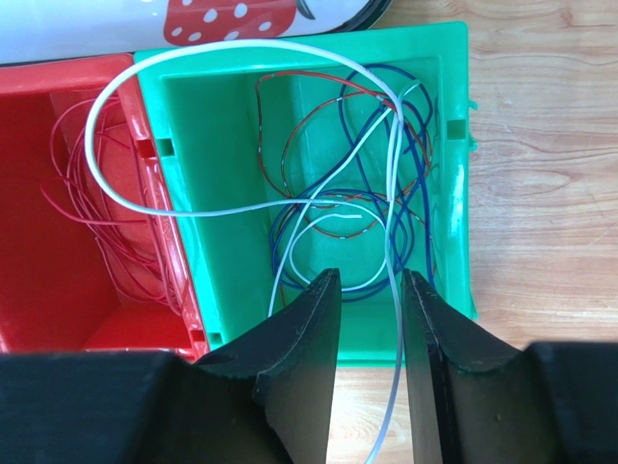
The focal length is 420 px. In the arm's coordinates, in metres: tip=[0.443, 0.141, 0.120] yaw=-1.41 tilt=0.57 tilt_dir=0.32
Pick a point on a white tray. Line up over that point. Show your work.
White tray: at (60, 24)
Spot straight below the gripper: (387, 209)
Gap right in the picture ≈ -0.178 m
Gap up in the picture ≈ 0.102 m
Picture right, in the arm's axes = (cos(yaw), sin(yaw)) = (cos(-1.41), sin(-1.41)) = (0.160, -0.987)
Picture up, in the arm's axes = (-sin(yaw), cos(yaw)) = (0.987, 0.160)
Move = gap right × picture right + gap up × picture up = -0.178 × (0.160, -0.987) + 0.102 × (0.987, 0.160) = (0.072, 0.192) m
Target = tip + move = (0.443, 0.141) + (0.072, 0.192) = (0.515, 0.333) m
Distance to move = √(0.072² + 0.192²) = 0.205 m
Lined up before the move (within 0.02 m)? 0.205 ≥ 0.02, so no
